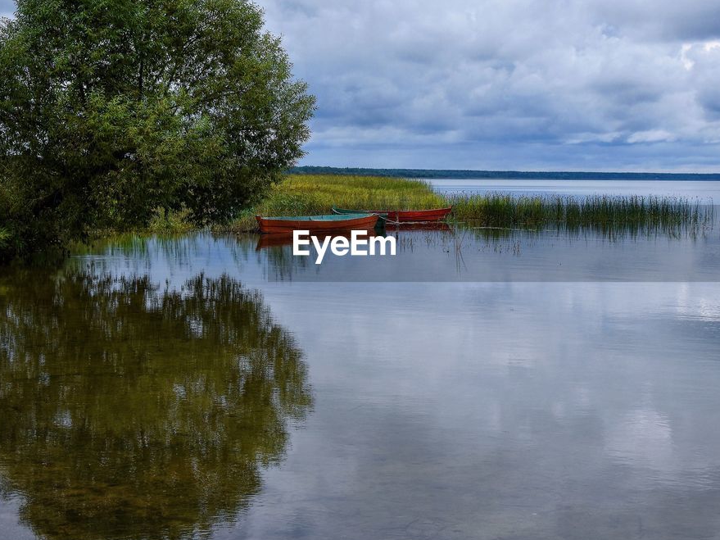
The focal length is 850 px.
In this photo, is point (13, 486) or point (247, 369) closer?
point (13, 486)

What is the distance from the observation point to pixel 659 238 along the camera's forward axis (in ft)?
134

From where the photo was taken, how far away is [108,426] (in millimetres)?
9759

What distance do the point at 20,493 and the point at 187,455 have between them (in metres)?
1.59

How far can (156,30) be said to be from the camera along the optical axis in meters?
27.7

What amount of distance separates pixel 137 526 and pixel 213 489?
36.6 inches

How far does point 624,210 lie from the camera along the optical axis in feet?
154

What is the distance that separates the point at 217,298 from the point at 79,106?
9493mm

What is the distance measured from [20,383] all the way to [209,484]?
17.5 ft

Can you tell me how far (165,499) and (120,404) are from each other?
3.60 meters

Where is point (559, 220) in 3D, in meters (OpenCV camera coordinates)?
(11.34, -2.79, 47.23)

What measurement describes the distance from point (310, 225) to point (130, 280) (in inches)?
730

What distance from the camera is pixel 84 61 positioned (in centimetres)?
2697

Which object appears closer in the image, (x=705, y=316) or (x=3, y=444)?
(x=3, y=444)

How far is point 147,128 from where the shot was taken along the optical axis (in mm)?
25741

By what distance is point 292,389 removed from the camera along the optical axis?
1154 cm

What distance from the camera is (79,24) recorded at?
26.5 metres

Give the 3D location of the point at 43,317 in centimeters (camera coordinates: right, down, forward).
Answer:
(-651, 97, 1805)

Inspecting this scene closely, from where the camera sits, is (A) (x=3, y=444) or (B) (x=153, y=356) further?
(B) (x=153, y=356)

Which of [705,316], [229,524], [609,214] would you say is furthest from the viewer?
[609,214]

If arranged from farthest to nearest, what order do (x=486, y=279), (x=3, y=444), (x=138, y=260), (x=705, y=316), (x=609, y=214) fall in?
(x=609, y=214) → (x=138, y=260) → (x=486, y=279) → (x=705, y=316) → (x=3, y=444)

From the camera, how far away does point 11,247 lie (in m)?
28.8

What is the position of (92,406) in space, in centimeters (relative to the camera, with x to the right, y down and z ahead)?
(-325, 166, 1069)
